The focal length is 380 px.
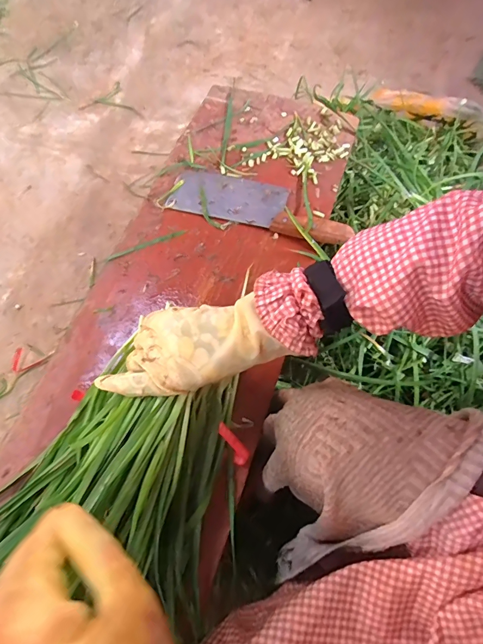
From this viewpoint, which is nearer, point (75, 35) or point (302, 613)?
point (302, 613)

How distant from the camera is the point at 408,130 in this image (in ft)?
2.784

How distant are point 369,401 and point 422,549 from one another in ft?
0.458

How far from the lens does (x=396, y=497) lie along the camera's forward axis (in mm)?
323

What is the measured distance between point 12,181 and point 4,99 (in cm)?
35.9

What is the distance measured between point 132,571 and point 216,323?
0.199 metres

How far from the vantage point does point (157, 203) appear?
56.8cm

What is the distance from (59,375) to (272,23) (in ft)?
5.307

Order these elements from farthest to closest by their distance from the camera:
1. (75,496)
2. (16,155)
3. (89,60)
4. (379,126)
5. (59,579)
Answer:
(89,60), (16,155), (379,126), (75,496), (59,579)

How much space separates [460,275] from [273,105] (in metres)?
0.541

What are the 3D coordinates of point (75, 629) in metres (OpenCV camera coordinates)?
(-0.080, 0.148, 0.182)

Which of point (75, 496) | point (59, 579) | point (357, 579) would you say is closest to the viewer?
point (59, 579)

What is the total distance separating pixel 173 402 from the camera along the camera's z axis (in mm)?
345

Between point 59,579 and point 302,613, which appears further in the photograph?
point 302,613

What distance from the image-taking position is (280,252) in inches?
20.27

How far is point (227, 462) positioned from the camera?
0.419 m

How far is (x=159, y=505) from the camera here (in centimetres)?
32.5

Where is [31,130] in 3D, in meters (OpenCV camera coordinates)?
(-0.639, -0.582, 1.153)

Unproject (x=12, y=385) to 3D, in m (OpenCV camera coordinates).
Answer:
(-0.498, 0.139, 0.822)

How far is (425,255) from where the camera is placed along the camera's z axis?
27.2 cm

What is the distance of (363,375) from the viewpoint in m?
0.628

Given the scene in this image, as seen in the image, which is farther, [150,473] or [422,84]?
[422,84]

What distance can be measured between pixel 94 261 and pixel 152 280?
0.512 m
